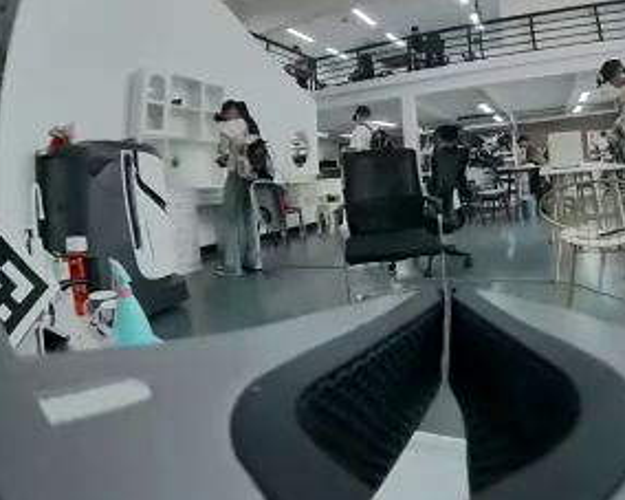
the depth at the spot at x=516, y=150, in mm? I'd say 4208 millimetres.
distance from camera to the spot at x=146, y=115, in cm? The depth is 291.3 centimetres.
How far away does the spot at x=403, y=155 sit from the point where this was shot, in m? The depth is 1.931 metres.
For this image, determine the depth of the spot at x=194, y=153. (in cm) Looks like 342.1 centimetres.
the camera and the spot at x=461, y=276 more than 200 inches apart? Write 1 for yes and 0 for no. 0
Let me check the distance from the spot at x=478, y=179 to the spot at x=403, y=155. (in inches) Looks like 101.5 inches.
